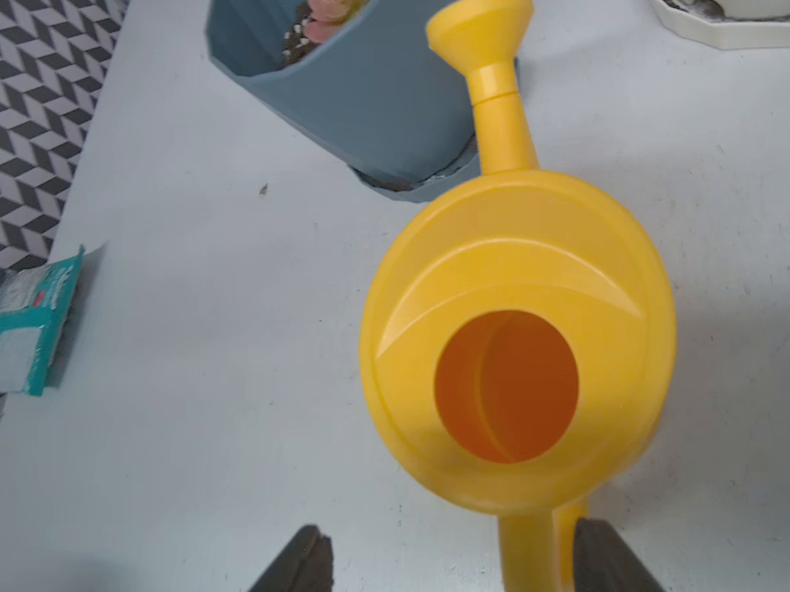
[request] How far is the blue pot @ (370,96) in front of your fingers, counting only the gripper's forward direction?
[reply] 0.165 meters.
[request] Robot, how far up or down in your own frame do you need to shift to line up with the blue pot?
[reply] 0.069 meters up.
[request] Is the blue pot left or right of the gripper, and by how much?
[reply] 0.026 meters left.
